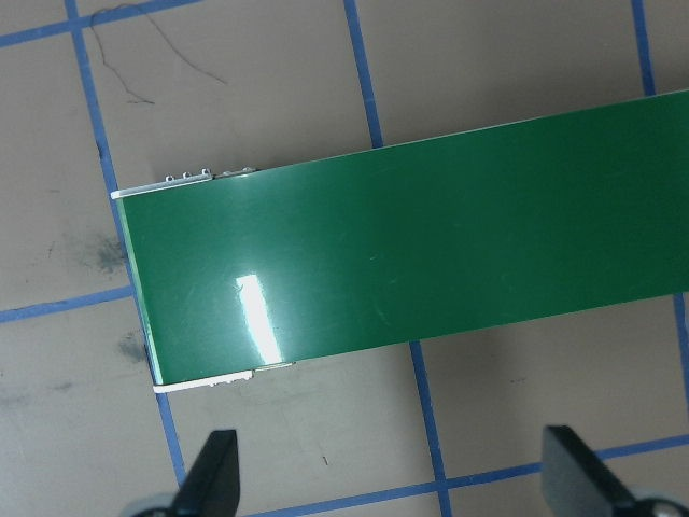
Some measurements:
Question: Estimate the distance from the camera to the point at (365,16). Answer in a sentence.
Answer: The depth of the point at (365,16) is 17.1 inches.

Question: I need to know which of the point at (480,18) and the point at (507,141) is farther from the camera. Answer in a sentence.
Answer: Of the point at (480,18) and the point at (507,141), the one farther from the camera is the point at (480,18).

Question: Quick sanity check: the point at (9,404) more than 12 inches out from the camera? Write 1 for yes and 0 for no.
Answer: 1

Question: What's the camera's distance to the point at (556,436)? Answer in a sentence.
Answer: The estimated depth of the point at (556,436) from the camera is 5.4 inches.

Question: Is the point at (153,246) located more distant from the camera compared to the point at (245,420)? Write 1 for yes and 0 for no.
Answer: 0

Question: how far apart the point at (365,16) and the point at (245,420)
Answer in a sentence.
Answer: The actual distance between the point at (365,16) and the point at (245,420) is close to 15.0 inches.

